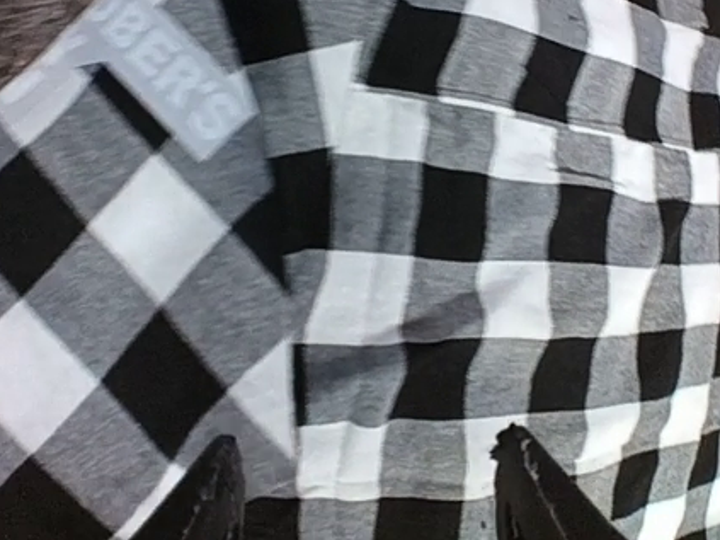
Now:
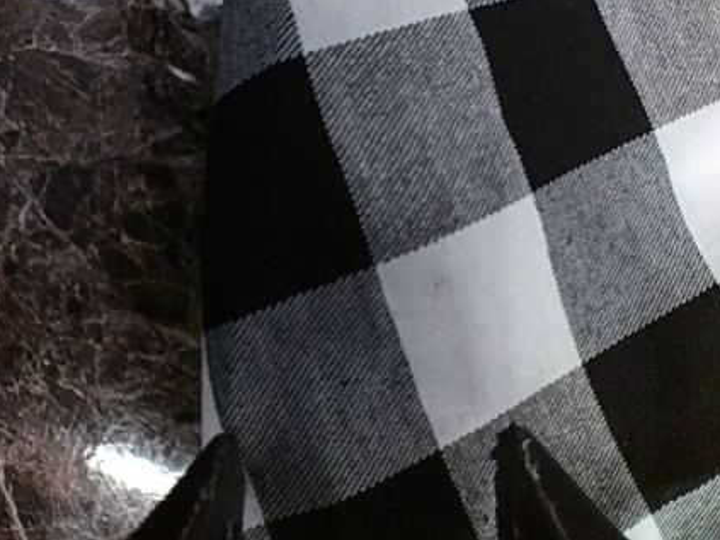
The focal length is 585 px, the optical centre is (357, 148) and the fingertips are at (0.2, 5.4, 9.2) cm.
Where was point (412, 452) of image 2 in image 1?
[16, 459]
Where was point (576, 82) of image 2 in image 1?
[29, 221]
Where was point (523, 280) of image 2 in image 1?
[35, 347]
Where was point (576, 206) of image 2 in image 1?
[53, 294]
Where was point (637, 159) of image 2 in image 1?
[83, 248]
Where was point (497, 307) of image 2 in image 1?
[26, 368]
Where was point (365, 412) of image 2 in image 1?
out of view
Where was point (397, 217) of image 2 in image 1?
out of view
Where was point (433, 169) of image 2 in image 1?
out of view
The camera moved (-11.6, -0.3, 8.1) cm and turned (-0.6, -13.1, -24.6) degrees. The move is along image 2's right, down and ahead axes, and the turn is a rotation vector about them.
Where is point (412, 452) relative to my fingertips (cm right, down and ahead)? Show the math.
Same point in image 1: (16, 459)
Lens distortion: too large to triangulate
Depth by eye ~ 9.4 cm
Right of the camera ~ 1.0 cm
Down from the camera ~ 5.4 cm
From the fingertips = (right, down, depth) - fingertips = (1.0, 5.4, 9.4) - (0.2, 5.4, 9.2) = (0.8, 0.0, 0.2) cm
Between the fingers? yes
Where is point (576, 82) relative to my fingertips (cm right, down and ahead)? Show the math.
Same point in image 1: (29, 221)
Lens distortion: too large to triangulate
Depth by eye ~ 11.7 cm
Right of the camera ~ 4.6 cm
Down from the camera ~ -1.4 cm
From the fingertips = (right, down, depth) - fingertips = (4.6, -1.4, 11.7) - (0.2, 5.4, 9.2) = (4.4, -6.8, 2.5) cm
Between the fingers? no
